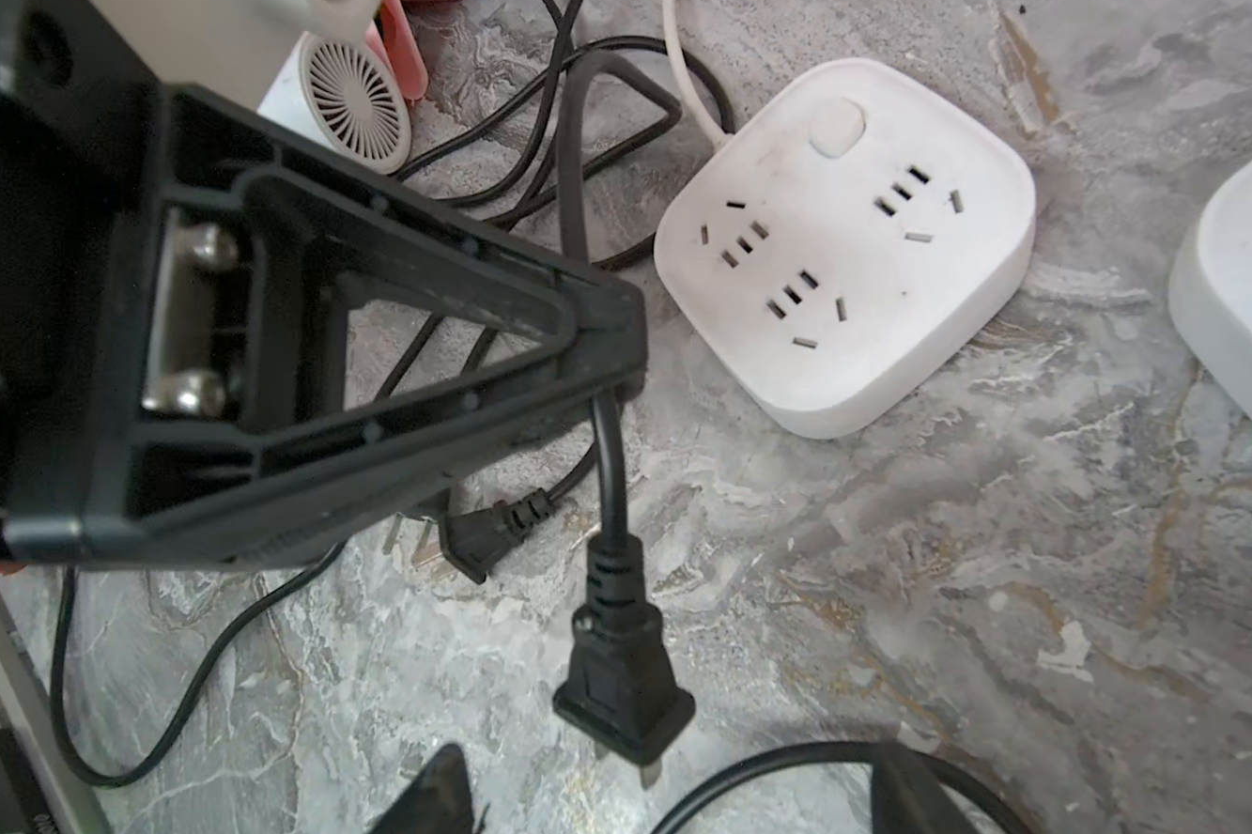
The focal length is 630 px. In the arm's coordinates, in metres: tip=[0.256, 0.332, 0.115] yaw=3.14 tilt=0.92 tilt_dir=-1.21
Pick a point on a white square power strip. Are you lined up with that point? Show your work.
White square power strip: at (846, 235)
Going straight down, the gripper lands at: (819, 740)
Gap right in the image: about 0.024 m
Gap up in the image: about 0.131 m
Image right, in the arm's axes = (cos(yaw), sin(yaw)) = (cos(3.14), sin(3.14)) = (-1.000, 0.002)
Image up, in the arm's axes = (-sin(yaw), cos(yaw)) = (-0.002, -1.000)
Move = gap right * image right + gap up * image up = 0.024 * (-1.000, 0.002) + 0.131 * (-0.002, -1.000) = (-0.024, -0.131) m
Goal = tip + move = (0.256, 0.332) + (-0.024, -0.131) = (0.232, 0.201) m
Length of the move = sqrt((-0.024)^2 + (-0.131)^2) = 0.133 m
Lined up (within 0.02 m)? 0.133 >= 0.02, so no
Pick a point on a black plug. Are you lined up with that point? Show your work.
Black plug: at (477, 536)
Going straight down, the gripper lands at: (819, 740)
Gap right in the image: about -0.116 m
Gap up in the image: about 0.060 m
Image right, in the arm's axes = (cos(yaw), sin(yaw)) = (cos(3.14), sin(3.14)) = (-1.000, 0.002)
Image up, in the arm's axes = (-sin(yaw), cos(yaw)) = (-0.002, -1.000)
Move = gap right * image right + gap up * image up = -0.116 * (-1.000, 0.002) + 0.060 * (-0.002, -1.000) = (0.116, -0.060) m
Goal = tip + move = (0.256, 0.332) + (0.116, -0.060) = (0.372, 0.272) m
Length of the move = sqrt(0.116^2 + (-0.060)^2) = 0.131 m
Lined up (within 0.02 m)? 0.131 >= 0.02, so no
